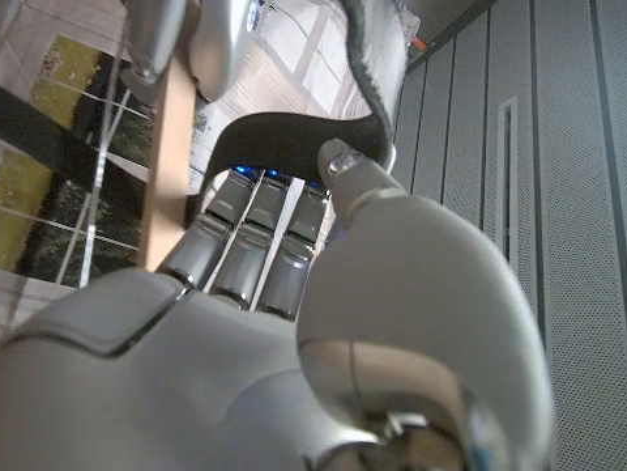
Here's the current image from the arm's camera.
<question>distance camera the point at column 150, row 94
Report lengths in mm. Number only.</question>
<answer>233</answer>
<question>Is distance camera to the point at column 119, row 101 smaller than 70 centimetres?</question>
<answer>Yes.</answer>
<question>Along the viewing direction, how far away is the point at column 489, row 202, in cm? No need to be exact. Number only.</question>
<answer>135</answer>
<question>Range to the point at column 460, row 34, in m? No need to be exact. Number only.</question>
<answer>1.94</answer>
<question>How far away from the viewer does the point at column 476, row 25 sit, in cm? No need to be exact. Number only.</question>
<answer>186</answer>
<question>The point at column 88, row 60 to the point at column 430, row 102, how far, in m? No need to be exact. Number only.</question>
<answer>1.91</answer>
